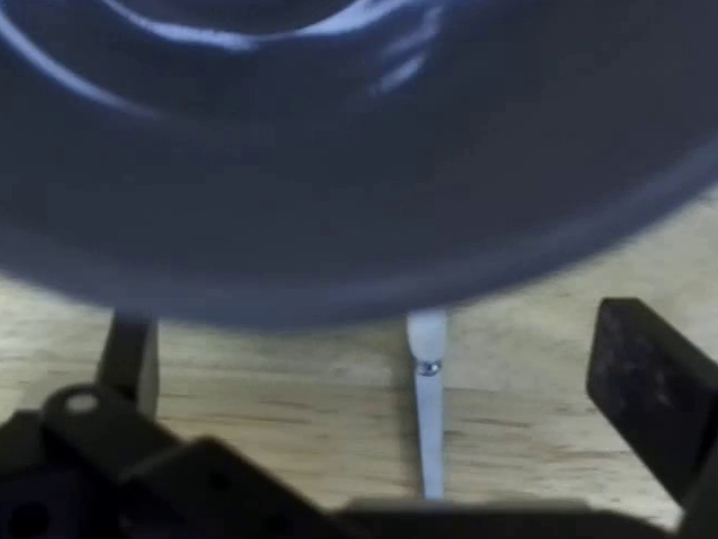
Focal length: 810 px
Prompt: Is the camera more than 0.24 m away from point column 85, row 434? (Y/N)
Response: N

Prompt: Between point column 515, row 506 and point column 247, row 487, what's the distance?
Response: 0.034 m

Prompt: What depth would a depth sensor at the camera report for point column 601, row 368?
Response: 0.167 m

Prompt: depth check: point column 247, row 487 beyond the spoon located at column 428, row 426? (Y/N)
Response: N

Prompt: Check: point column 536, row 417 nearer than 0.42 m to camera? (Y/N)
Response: Y

